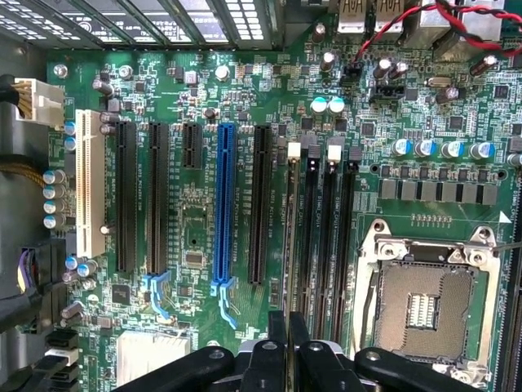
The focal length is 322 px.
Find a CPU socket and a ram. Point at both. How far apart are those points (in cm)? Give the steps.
CPU socket: pixel (423, 305), depth ≈ 18.4 cm
Ram: pixel (290, 237), depth ≈ 18.7 cm
Gap in the image plane ≈ 8.6 cm
Depth gap = 18.7 - 18.4 = 0.3 cm
Straight-line distance = √(gap in the image plane² + depth gap²) = √(8.6² + 0.3²) = 8.6 cm
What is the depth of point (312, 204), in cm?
18.4
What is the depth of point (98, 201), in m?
0.19
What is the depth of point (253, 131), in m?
0.18
